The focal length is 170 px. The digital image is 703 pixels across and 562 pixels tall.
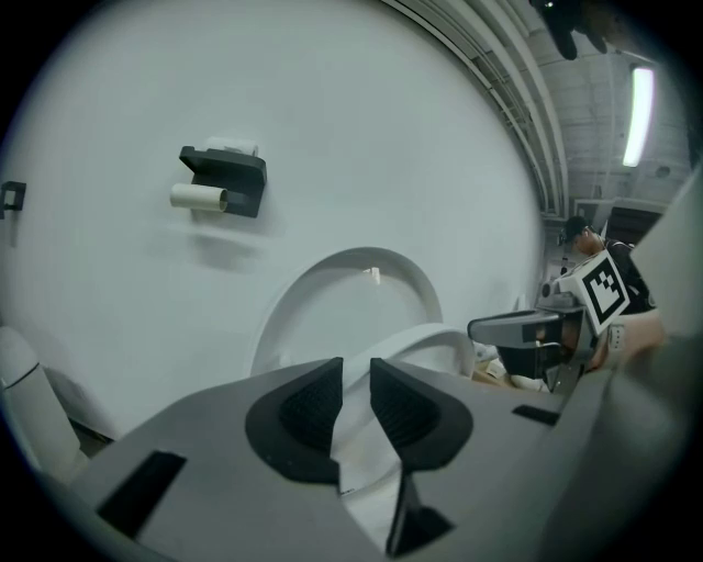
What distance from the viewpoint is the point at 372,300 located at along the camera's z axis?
26.3 cm

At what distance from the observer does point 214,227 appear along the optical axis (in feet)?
0.94

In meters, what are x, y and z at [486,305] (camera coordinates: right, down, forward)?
(0.854, 0.165, 0.907)

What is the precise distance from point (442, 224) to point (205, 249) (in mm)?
741

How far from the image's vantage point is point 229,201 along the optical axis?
237 mm

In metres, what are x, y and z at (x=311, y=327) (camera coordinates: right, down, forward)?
(-0.057, 0.063, 0.212)

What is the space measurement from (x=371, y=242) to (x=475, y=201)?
0.66m

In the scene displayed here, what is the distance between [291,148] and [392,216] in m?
0.33

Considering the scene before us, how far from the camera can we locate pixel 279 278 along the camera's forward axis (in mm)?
369

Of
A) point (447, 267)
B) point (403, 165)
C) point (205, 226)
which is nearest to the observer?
point (205, 226)

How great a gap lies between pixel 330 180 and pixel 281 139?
157 mm

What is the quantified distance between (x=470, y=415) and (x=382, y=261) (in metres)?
0.23

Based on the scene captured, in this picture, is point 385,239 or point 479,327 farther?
point 385,239

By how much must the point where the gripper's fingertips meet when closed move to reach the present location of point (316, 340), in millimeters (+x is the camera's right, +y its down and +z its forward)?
(-59, 29, 106)

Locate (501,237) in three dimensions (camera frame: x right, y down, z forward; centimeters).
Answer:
(98.9, -28.8, 88.4)

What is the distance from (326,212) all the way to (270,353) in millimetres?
336

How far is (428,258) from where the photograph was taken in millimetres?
577

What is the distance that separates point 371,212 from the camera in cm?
44.4

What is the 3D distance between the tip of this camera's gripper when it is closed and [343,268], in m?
0.14

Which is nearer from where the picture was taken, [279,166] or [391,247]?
[279,166]

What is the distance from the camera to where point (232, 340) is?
34.0cm

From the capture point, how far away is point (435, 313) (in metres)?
0.31

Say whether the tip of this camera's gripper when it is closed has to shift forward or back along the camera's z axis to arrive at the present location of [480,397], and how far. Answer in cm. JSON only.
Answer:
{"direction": "back", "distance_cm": 6.1}

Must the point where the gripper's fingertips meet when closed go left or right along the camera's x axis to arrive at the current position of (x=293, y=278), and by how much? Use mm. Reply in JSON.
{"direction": "left", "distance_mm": 72}

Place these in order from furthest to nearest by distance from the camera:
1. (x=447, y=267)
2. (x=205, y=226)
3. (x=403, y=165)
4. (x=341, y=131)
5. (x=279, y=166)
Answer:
(x=447, y=267)
(x=403, y=165)
(x=341, y=131)
(x=279, y=166)
(x=205, y=226)

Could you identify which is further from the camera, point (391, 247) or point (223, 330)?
point (391, 247)

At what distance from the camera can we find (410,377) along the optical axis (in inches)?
3.26
